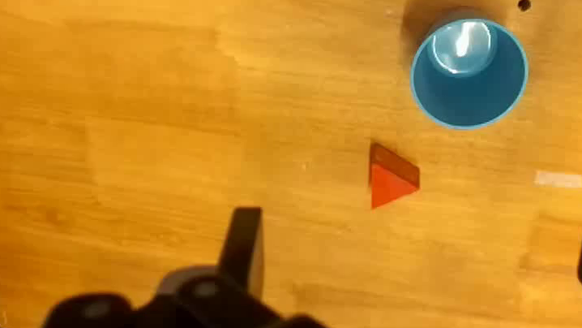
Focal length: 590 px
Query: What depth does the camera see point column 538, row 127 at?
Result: 19.5 inches
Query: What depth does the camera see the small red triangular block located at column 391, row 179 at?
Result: 19.8 inches
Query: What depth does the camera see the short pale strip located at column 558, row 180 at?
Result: 20.1 inches
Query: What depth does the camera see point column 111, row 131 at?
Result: 23.2 inches
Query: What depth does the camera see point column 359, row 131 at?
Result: 20.9 inches
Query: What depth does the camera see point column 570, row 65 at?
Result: 18.5 inches
